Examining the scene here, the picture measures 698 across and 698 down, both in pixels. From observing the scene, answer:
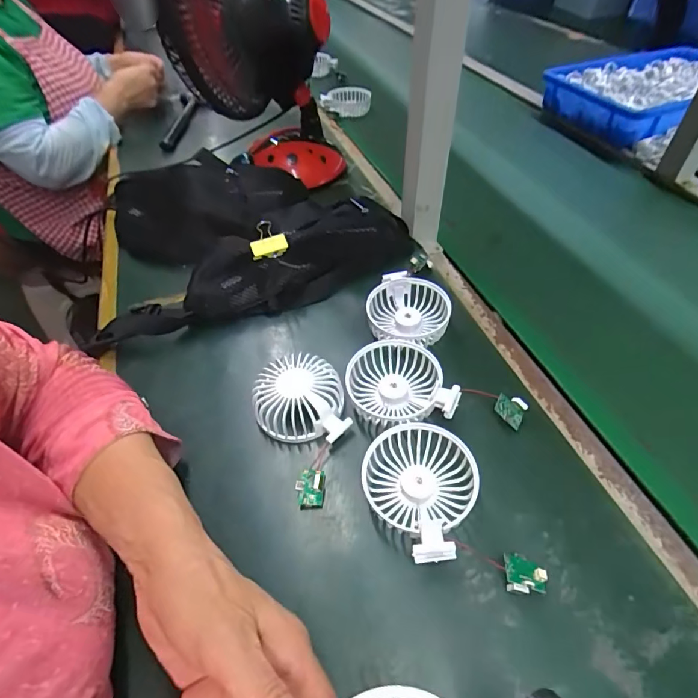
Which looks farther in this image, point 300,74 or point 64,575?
point 300,74

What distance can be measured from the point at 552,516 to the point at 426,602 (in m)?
0.120

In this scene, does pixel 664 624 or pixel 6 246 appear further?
pixel 6 246

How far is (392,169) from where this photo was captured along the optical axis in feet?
2.976

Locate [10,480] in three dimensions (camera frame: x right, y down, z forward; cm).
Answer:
(-20.8, 8.1, 26.2)

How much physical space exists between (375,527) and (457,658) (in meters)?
0.100

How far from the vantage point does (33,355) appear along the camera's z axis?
317 millimetres

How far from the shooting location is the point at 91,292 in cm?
104.2

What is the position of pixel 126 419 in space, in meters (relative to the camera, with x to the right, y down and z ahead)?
(-0.161, 0.051, 0.309)

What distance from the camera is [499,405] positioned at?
384 millimetres

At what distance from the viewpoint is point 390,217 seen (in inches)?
20.91

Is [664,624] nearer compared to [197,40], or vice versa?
[664,624]

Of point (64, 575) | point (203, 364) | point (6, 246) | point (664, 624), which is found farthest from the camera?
point (6, 246)

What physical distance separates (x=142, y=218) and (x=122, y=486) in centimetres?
45.8

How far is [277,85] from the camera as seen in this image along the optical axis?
2.024 ft

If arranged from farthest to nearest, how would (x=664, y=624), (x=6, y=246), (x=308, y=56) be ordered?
(x=6, y=246) → (x=308, y=56) → (x=664, y=624)

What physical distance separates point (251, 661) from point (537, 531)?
0.775ft

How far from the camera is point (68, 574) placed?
25.0cm

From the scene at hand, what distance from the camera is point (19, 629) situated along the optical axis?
0.214 metres

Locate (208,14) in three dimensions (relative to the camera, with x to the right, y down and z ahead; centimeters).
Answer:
(-17.1, -40.9, 52.1)

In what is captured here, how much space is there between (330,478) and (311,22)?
1.798 feet

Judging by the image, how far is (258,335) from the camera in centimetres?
48.5

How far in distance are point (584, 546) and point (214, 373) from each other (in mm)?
365
